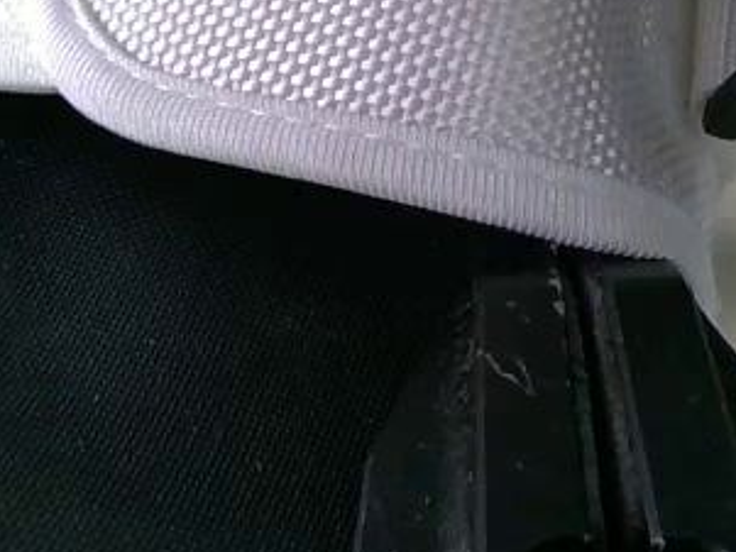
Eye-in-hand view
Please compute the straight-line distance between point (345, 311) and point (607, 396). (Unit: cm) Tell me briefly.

Measured in 3D, the distance from point (345, 311) to point (607, 396) is 3.8 cm.

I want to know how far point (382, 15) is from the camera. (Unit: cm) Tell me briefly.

The distance between the lens and point (382, 15) is 8.4 cm.

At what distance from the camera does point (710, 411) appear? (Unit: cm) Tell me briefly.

The camera sees point (710, 411) at a depth of 6.3 cm.

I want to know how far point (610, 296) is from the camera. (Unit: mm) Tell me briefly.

In this image, the depth of point (610, 296) is roughly 73 mm.

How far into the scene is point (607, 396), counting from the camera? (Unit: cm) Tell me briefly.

Point (607, 396) sits 6.6 cm from the camera.

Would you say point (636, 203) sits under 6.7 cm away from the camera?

no

